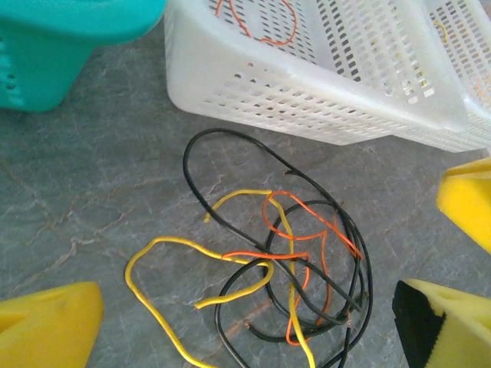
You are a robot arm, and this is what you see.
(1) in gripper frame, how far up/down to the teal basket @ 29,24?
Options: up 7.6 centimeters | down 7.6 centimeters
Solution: up 7.6 centimeters
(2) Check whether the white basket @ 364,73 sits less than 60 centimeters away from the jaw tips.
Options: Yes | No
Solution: Yes
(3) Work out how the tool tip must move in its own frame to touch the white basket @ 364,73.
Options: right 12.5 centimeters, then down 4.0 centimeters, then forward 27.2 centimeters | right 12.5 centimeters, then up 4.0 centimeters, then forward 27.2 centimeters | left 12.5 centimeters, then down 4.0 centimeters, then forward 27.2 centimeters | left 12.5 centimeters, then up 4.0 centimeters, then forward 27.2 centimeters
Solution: right 12.5 centimeters, then up 4.0 centimeters, then forward 27.2 centimeters
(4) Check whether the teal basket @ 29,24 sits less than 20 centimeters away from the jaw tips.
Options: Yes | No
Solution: Yes
